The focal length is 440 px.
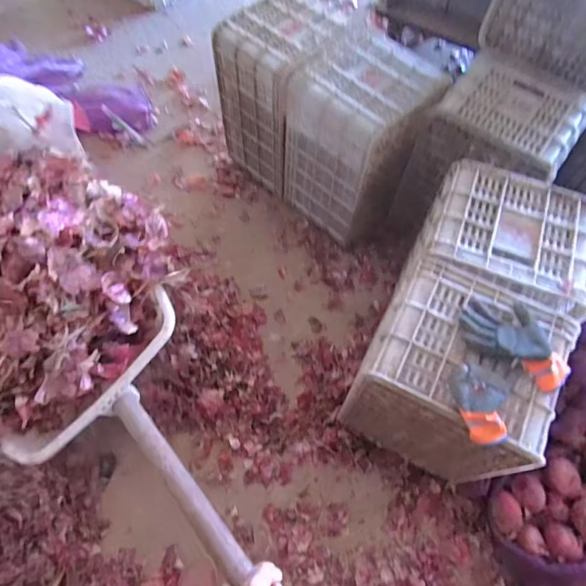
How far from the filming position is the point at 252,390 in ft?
4.14

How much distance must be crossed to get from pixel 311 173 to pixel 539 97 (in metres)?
0.67

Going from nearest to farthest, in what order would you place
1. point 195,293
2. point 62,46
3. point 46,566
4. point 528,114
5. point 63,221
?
1. point 63,221
2. point 46,566
3. point 528,114
4. point 195,293
5. point 62,46

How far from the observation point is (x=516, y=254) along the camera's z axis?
0.97 meters

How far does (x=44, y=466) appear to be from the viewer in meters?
1.10

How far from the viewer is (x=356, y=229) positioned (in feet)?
4.79

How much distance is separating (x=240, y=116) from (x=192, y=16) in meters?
1.14

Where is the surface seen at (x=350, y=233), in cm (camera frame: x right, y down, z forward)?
(19.0, -19.8, 146.5)

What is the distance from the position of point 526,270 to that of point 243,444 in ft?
2.78

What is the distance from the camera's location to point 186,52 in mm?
2064

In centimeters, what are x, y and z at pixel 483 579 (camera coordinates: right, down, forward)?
(48.3, 72.9, 111.8)

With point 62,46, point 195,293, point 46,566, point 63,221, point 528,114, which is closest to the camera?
point 63,221

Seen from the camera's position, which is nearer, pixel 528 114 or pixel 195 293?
pixel 528 114

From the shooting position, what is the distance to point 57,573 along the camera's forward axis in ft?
3.46

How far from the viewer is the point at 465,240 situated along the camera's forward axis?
0.97 metres

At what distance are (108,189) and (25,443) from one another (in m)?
0.42

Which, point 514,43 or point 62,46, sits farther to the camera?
point 62,46

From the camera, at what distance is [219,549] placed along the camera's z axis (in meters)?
0.52

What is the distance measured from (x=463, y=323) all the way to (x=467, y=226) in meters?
0.24

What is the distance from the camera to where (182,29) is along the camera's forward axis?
2145 millimetres

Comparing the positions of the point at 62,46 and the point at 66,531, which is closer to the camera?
the point at 66,531

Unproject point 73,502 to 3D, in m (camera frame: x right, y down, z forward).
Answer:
(-0.565, 0.541, 1.133)

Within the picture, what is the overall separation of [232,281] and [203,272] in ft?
0.33
